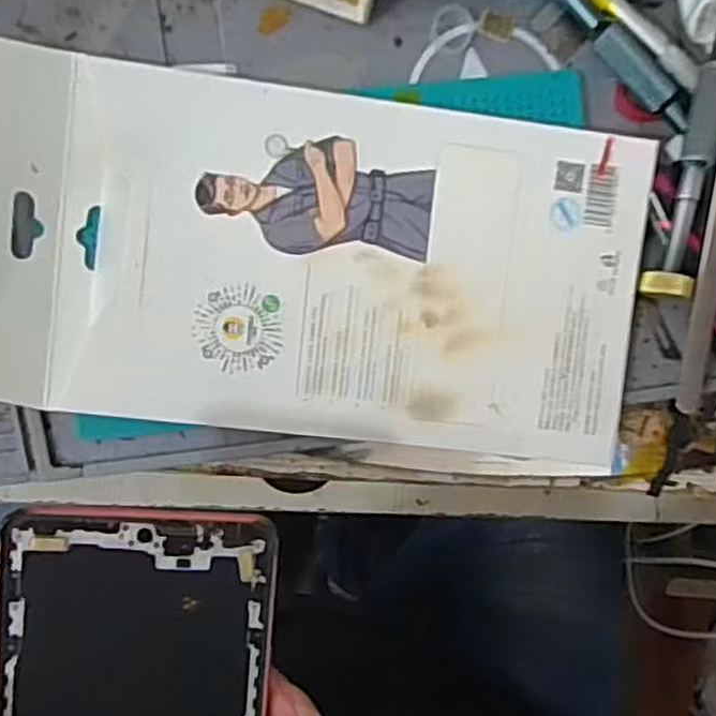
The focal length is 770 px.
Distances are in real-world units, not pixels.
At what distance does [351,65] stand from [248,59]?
0.037 metres

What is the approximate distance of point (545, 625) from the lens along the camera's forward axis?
1.842ft

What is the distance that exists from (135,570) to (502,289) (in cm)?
16.0

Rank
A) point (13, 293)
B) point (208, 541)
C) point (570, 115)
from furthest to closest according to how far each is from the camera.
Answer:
point (570, 115) → point (13, 293) → point (208, 541)

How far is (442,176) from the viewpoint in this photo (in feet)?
0.941

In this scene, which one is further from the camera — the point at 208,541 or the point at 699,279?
the point at 699,279

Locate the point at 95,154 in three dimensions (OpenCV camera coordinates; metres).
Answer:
(-0.089, -0.068, 0.279)

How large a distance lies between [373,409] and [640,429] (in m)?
0.109

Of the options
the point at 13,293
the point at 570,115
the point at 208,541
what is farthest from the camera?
the point at 570,115

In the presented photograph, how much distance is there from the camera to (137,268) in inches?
10.93

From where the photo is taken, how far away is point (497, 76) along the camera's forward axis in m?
0.302

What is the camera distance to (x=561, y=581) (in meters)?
0.565

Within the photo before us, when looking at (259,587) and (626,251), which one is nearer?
(259,587)

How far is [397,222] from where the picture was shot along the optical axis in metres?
0.285

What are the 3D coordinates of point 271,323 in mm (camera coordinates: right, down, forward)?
(-30, -11, 279)

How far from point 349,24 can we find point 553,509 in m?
0.334

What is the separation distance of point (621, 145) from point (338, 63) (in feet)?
0.349

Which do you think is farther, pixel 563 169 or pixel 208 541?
pixel 563 169

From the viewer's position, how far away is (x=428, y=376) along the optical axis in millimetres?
283

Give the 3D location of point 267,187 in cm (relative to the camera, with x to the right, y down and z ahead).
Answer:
(-3.1, -5.8, 28.2)

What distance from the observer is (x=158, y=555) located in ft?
0.714

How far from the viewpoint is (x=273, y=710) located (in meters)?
0.224

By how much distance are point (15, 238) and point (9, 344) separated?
0.035 m
